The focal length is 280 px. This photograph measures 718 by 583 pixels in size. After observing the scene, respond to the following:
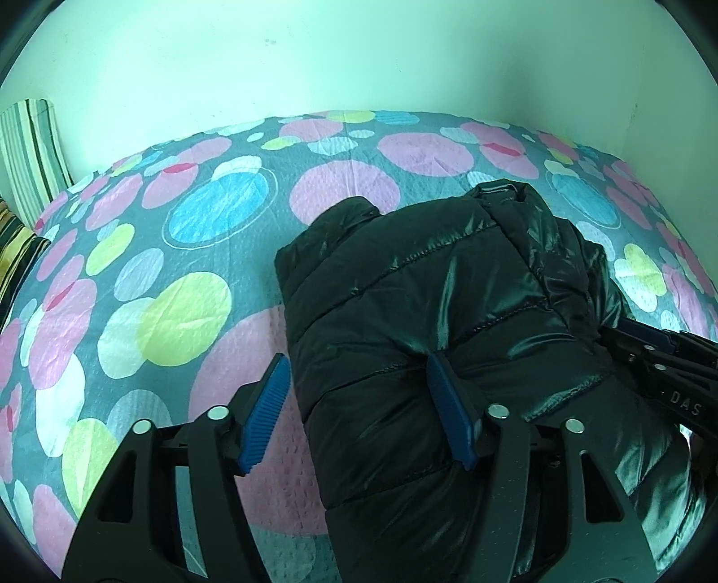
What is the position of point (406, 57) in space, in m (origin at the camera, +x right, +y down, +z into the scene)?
(0.098, -0.491, 0.425)

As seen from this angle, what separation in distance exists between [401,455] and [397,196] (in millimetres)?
280

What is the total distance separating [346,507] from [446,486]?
43mm

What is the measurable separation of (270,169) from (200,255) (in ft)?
0.557

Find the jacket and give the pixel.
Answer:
[426, 314]

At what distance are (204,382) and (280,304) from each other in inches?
3.46

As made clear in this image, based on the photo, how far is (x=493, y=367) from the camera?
10.2 cm

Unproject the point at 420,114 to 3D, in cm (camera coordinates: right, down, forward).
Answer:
(13.1, -37.9, 50.1)

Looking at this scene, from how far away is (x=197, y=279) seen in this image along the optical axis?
0.234 metres

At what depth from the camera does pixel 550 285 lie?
112 mm

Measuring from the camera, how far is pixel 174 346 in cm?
18.8

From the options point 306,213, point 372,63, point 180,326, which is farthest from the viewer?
point 372,63

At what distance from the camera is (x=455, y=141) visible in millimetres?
413

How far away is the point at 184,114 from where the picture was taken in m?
0.465

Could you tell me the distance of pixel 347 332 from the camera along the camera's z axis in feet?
0.421

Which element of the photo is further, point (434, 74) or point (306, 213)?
point (434, 74)

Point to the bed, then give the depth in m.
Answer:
(189, 314), 0.209 m

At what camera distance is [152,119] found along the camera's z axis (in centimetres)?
44.7

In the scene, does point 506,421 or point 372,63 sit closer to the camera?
point 506,421
